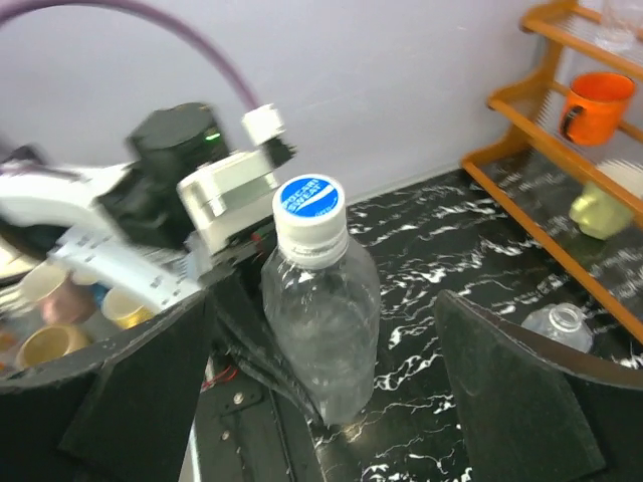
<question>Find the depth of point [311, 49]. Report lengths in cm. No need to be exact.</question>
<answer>The depth of point [311, 49] is 65 cm.</answer>
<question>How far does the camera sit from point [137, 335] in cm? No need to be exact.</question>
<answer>The range from the camera to point [137, 335] is 10 cm.</answer>
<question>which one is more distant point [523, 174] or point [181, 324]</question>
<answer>Between point [523, 174] and point [181, 324], the greater distance from the camera belongs to point [523, 174].</answer>
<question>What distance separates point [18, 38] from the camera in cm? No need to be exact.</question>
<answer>The range from the camera to point [18, 38] is 53 cm.</answer>
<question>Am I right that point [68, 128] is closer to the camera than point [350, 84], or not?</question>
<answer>Yep</answer>
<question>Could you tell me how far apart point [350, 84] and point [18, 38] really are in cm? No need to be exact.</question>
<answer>The actual distance between point [350, 84] and point [18, 38] is close to 50 cm.</answer>
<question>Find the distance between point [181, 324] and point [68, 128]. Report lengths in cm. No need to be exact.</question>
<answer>distance from point [181, 324] to point [68, 128] is roughly 66 cm</answer>
